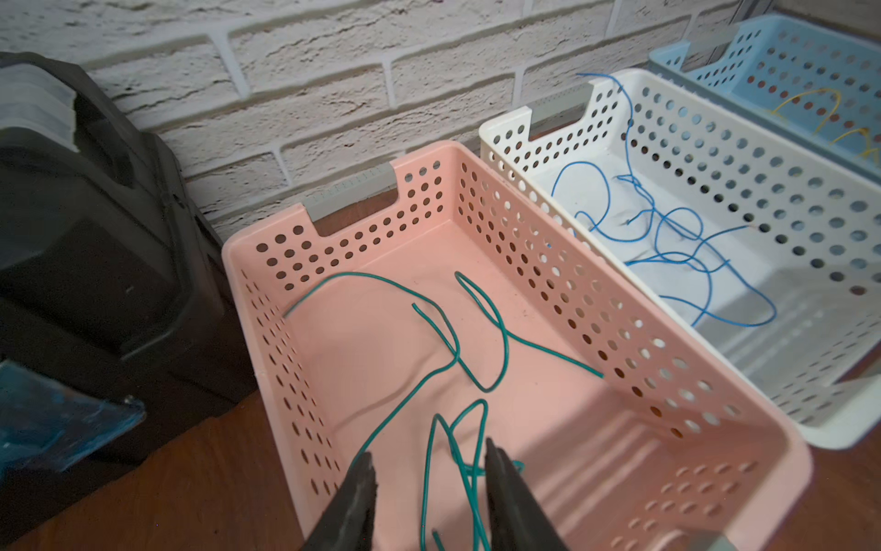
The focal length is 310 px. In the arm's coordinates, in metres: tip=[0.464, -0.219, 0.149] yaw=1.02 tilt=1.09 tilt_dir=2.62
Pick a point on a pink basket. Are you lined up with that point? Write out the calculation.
Pink basket: pixel (656, 452)
Spot straight below the gripper: (445, 489)
Offset right in the image ≈ 0.144 m
Offset up in the image ≈ 0.019 m
Image right, in the arm's axes = (cos(yaw), sin(yaw)) = (cos(1.02), sin(1.02)) = (0.523, 0.852)
Image up, in the arm's axes = (-sin(yaw), cos(yaw)) = (-0.852, 0.523)
Move = offset right × image right + offset up × image up = 0.144 × (0.523, 0.852) + 0.019 × (-0.852, 0.523) = (0.059, 0.133) m
New position = tip + move = (0.464, -0.219) + (0.059, 0.133) = (0.523, -0.086) m
Distance to move = √(0.059² + 0.133²) = 0.145 m
Lined up (within 0.02 m)? 0.145 ≥ 0.02, so no
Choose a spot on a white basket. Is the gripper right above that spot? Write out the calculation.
White basket: pixel (708, 161)
Spot straight below the gripper: (445, 489)
Offset right in the image ≈ 0.261 m
Offset up in the image ≈ 0.248 m
Image right, in the arm's axes = (cos(yaw), sin(yaw)) = (cos(1.02), sin(1.02)) = (0.523, 0.852)
Image up, in the arm's axes = (-sin(yaw), cos(yaw)) = (-0.852, 0.523)
Move = offset right × image right + offset up × image up = 0.261 × (0.523, 0.852) + 0.248 × (-0.852, 0.523) = (-0.075, 0.352) m
New position = tip + move = (0.464, -0.219) + (-0.075, 0.352) = (0.389, 0.133) m
Distance to move = √((-0.075)² + 0.352²) = 0.360 m
Lined up (within 0.02 m)? 0.360 ≥ 0.02, so no
